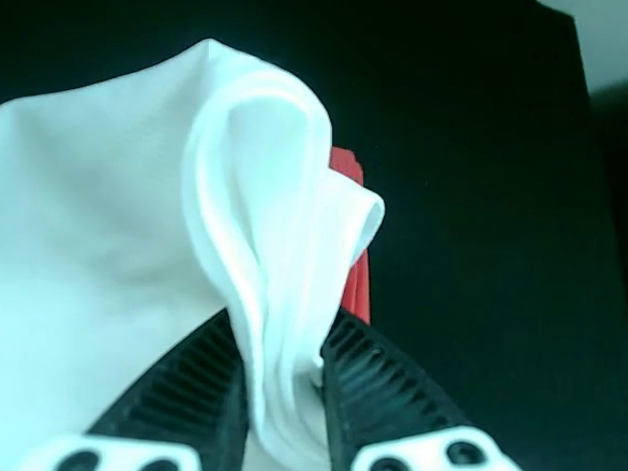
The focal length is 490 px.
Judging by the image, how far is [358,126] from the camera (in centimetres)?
26.1

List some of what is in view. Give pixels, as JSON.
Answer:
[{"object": "red shirt", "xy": [359, 293]}]

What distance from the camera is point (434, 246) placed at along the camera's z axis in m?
0.270

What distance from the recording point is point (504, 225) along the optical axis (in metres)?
0.299

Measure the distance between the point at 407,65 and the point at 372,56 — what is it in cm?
2.5

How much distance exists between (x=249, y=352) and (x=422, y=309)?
0.171 meters

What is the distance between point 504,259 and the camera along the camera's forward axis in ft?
0.962

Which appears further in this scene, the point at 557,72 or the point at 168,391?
the point at 557,72

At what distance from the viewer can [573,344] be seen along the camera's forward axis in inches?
12.00

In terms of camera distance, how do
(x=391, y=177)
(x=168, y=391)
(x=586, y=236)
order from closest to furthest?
(x=168, y=391) < (x=391, y=177) < (x=586, y=236)

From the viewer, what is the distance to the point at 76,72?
200 millimetres

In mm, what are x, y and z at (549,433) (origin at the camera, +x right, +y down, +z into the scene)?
(132, 111, 278)

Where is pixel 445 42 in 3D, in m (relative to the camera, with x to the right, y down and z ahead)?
(0.083, -0.122, 0.308)

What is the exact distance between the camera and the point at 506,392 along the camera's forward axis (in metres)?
0.270

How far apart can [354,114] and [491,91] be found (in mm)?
114

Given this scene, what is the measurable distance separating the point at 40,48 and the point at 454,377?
24.5 cm

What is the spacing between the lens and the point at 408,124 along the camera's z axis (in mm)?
279

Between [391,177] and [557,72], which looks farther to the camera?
[557,72]
